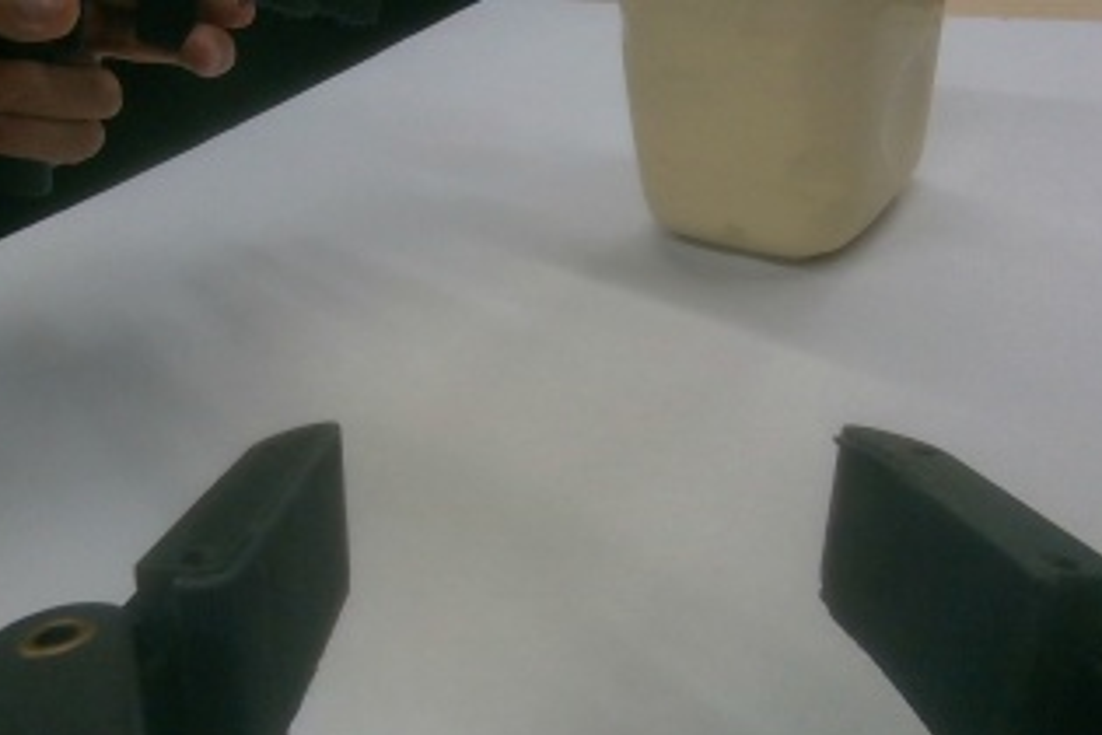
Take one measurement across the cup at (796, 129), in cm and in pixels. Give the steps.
Real size ≈ 10.0 cm
Edge pixels: (634, 129), (925, 129)
Apparent size = 925 - 634 = 291 px
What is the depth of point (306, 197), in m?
0.406
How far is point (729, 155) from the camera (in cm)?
24.8
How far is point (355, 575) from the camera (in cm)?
20.8
